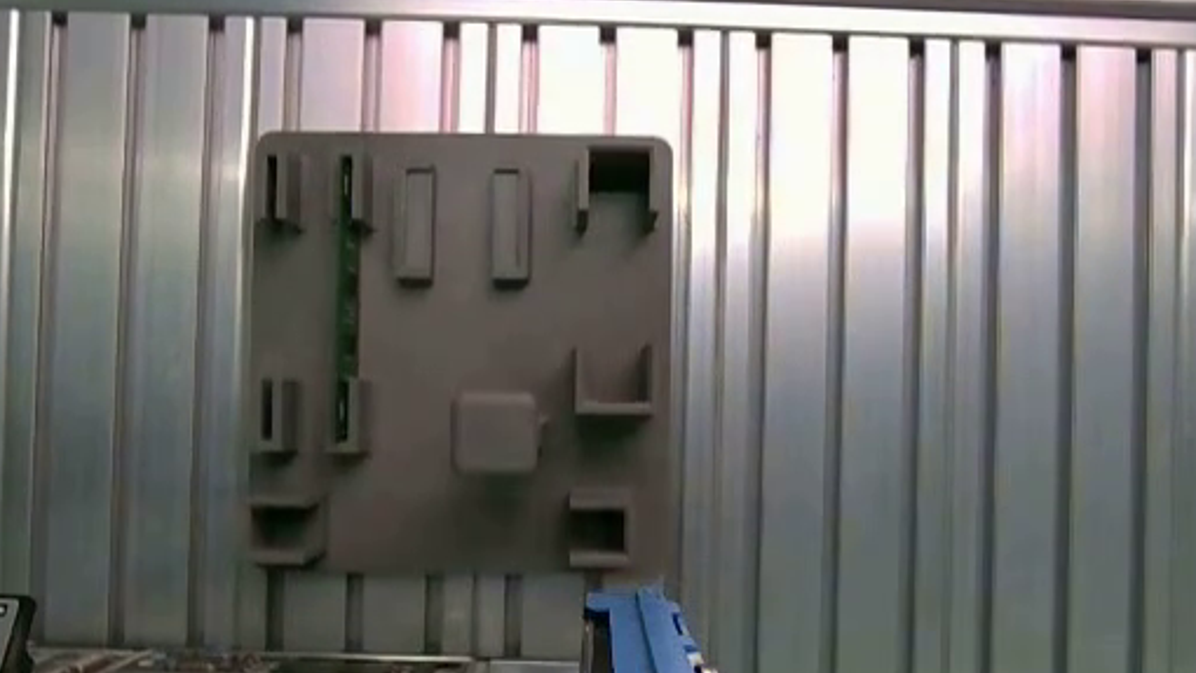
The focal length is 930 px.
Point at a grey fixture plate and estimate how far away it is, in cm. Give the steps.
Pixel: (465, 350)
Edges: (458, 134), (458, 573)
Span in pixels = 573 - 134 = 439 px
Actual span ~ 21.6 cm
Depth = focal length * actual span / span in pixels = 930 * 21.6 / 439 = 45.8 cm
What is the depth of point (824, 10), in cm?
47.1
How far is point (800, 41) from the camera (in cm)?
47.2
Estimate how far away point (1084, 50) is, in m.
0.475
